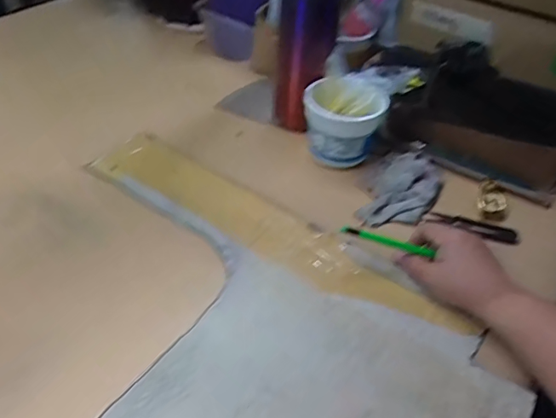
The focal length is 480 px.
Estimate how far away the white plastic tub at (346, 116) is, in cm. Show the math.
Edges: (347, 74), (347, 168)
True size: about 11.5 cm
Size in pixels = 168 - 74 = 94 px
Distance from the camera = focal length * true size / size in pixels = 480 * 11.5 / 94 = 58.7 cm
